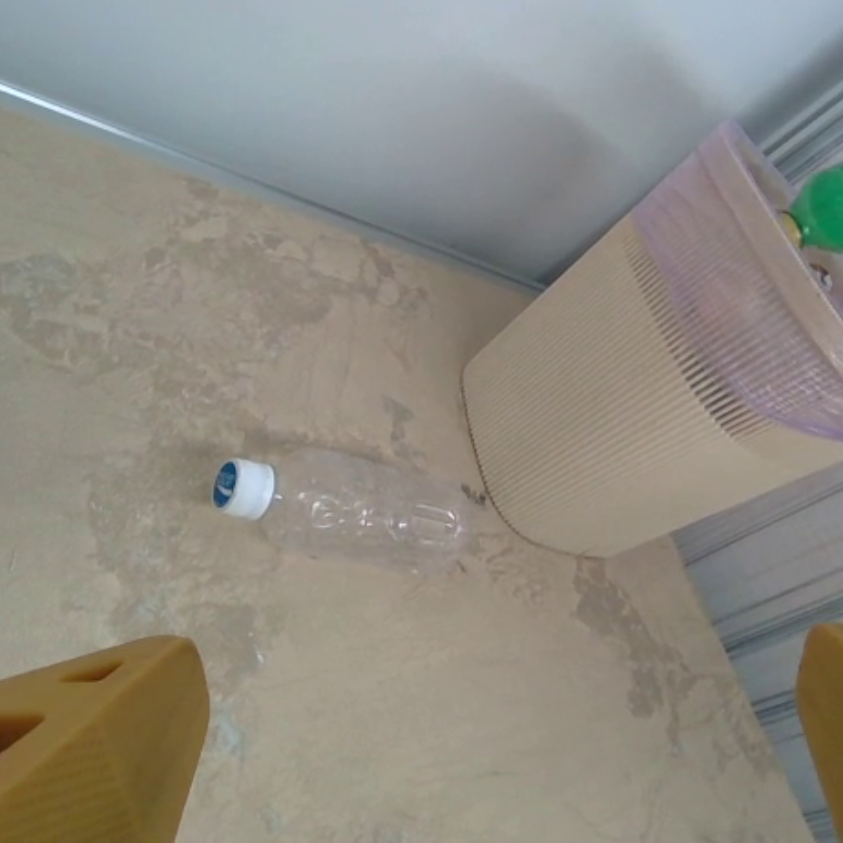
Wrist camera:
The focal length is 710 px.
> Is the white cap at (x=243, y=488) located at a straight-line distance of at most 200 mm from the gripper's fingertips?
No.
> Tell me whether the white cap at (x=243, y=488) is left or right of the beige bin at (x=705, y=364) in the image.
Left.
